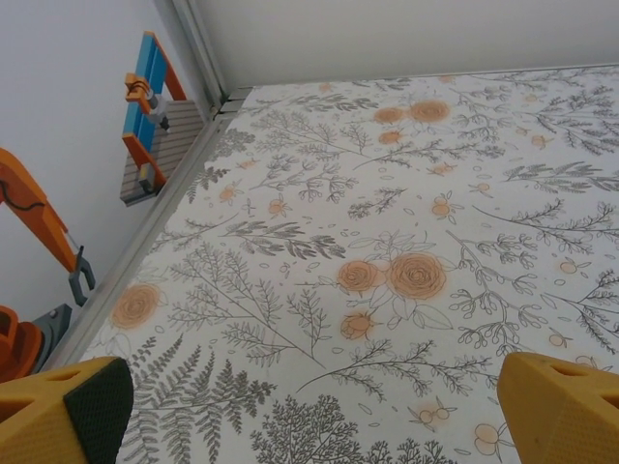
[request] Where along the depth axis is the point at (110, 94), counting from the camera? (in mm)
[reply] 396 mm.
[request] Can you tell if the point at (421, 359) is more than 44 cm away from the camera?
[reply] No.
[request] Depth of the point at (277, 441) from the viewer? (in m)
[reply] 0.22 m.
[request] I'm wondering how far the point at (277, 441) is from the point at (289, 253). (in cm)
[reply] 14 cm.
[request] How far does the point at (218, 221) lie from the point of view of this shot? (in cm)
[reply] 35 cm.
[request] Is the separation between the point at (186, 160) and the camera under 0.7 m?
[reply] Yes.
